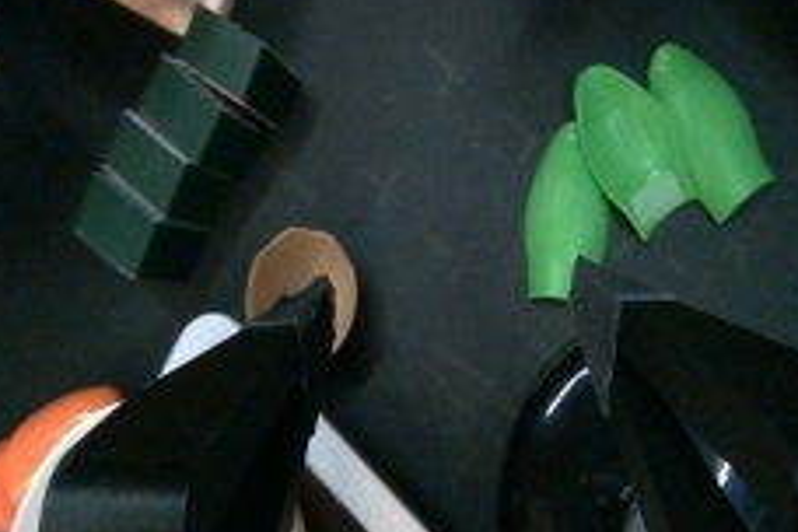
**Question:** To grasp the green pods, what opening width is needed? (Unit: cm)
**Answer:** roughly 3.2 cm

